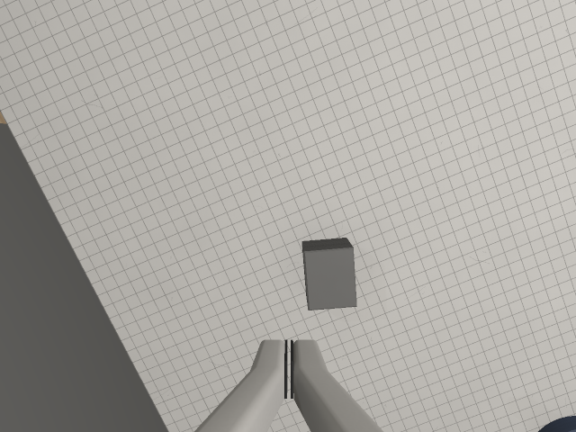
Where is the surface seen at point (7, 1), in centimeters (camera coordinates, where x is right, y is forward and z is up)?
(-23.2, 32.7, 17.8)

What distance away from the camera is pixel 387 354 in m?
0.376

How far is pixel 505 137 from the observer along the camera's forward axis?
344mm

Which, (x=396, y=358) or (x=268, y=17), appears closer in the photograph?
(x=268, y=17)

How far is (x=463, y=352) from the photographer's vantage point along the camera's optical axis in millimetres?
375

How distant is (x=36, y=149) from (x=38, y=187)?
587 millimetres

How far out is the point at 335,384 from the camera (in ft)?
0.355

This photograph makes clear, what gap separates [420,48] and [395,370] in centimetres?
29.3

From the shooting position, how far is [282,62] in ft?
1.097

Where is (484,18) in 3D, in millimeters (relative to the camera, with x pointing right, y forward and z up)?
(164, 329, 165)

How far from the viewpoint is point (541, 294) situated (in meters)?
0.366

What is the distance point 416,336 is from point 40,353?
0.629 meters

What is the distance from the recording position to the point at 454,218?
1.165 feet

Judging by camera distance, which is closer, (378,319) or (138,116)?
(138,116)

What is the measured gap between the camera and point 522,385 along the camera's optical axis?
0.381 meters

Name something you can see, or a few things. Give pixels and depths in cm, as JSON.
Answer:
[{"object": "block", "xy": [329, 274], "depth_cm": 32.1}]

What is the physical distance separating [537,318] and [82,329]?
78.6 cm
